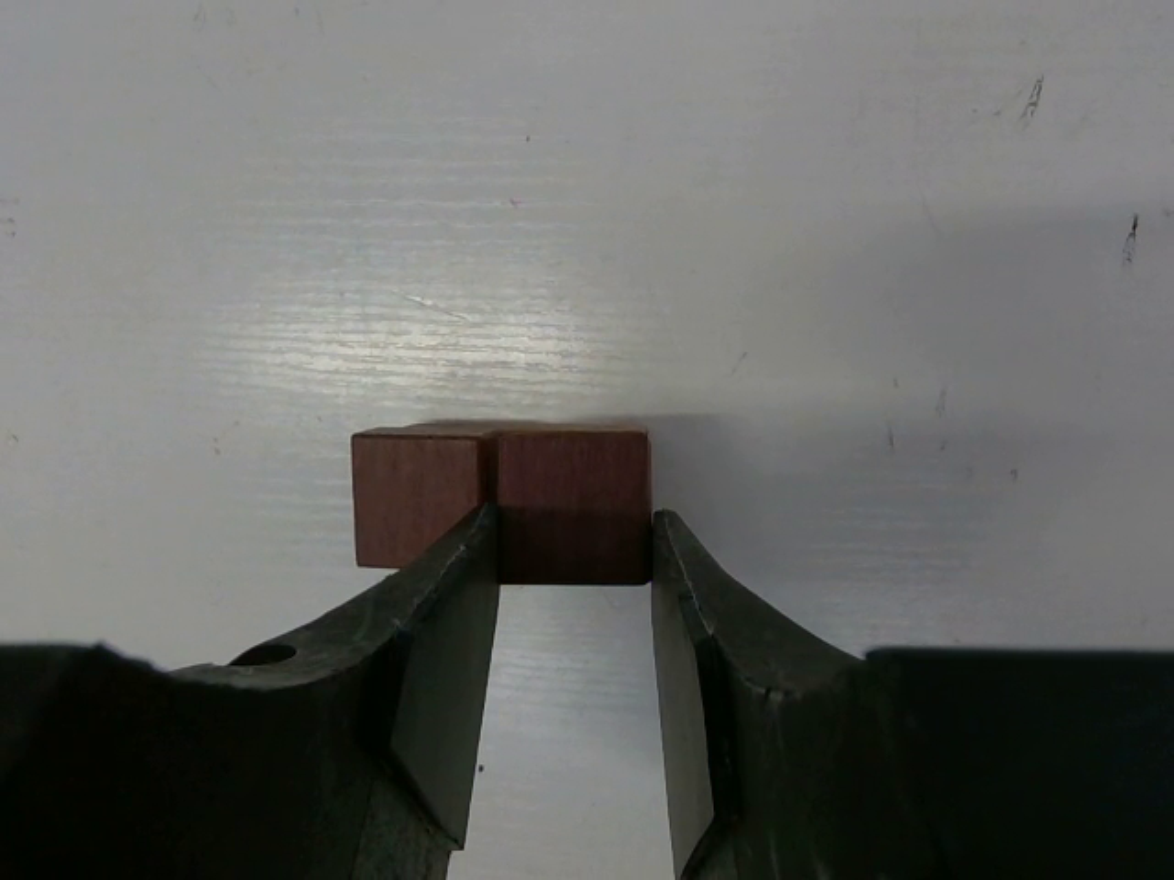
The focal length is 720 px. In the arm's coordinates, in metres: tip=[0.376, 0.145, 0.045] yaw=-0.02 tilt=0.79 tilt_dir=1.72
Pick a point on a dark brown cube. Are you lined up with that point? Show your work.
Dark brown cube: pixel (573, 484)
Where the gripper would land, going straight down: (574, 527)
Gap right in the picture ≈ 0.000 m
Gap up in the picture ≈ 0.009 m
Picture right, in the arm's axes = (cos(yaw), sin(yaw)) = (cos(-0.02), sin(-0.02)) = (1.000, -0.020)
Picture up, in the arm's axes = (-sin(yaw), cos(yaw)) = (0.020, 1.000)
Move = gap right × picture right + gap up × picture up = 0.000 × (1.000, -0.020) + 0.009 × (0.020, 1.000) = (0.000, 0.009) m
New position = tip + move = (0.376, 0.145) + (0.000, 0.009) = (0.376, 0.154) m
Distance to move = √(0.000² + 0.009²) = 0.009 m
Lined up (within 0.02 m)? 0.009 < 0.02, so yes
